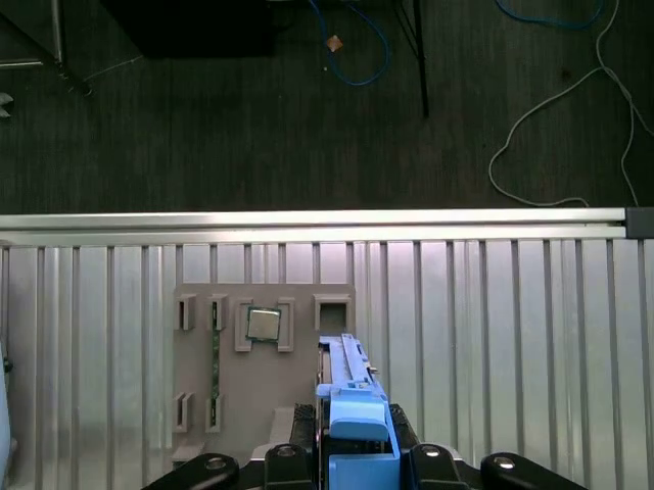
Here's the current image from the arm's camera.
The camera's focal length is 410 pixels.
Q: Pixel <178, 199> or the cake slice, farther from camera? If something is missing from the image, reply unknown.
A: unknown
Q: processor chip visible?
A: yes
